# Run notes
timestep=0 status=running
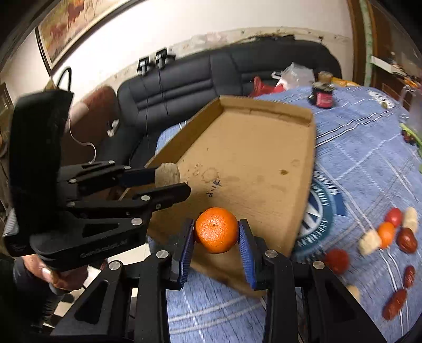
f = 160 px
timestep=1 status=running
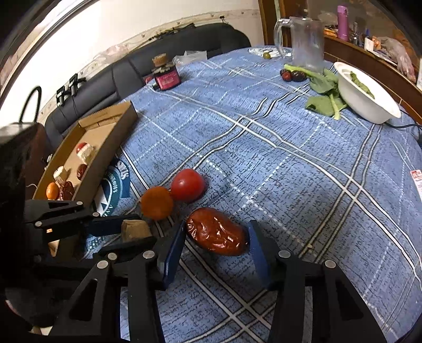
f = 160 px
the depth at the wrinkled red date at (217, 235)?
104 mm
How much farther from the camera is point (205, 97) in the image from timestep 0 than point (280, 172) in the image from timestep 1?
852 mm
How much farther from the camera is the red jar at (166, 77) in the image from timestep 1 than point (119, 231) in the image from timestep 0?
226 mm
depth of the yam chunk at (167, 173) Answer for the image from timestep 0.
155 mm
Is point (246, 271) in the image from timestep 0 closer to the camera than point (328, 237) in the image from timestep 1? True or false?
True
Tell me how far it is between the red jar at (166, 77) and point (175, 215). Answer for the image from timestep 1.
320 mm
